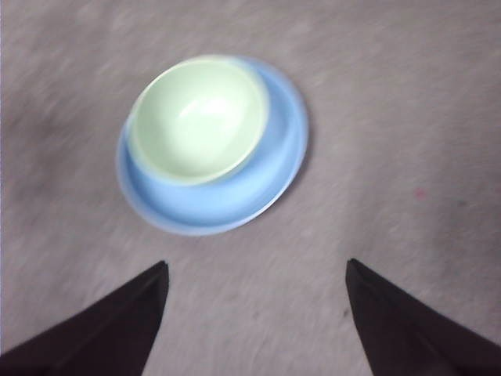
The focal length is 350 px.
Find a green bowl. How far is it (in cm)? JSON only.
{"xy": [199, 119], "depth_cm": 40.0}
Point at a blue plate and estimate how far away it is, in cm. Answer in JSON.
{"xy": [216, 207], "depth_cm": 36.6}
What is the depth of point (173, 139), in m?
0.395
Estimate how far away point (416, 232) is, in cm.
33.1
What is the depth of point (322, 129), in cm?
38.2
